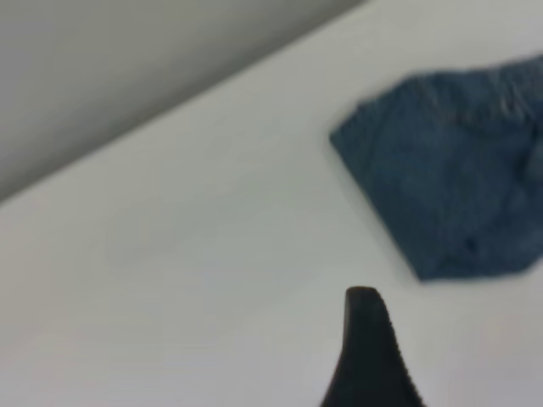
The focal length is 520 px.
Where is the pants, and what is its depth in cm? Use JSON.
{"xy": [450, 196], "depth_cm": 56.6}
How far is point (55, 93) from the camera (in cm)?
67.3
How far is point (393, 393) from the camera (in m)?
0.083
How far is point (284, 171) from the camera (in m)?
0.640
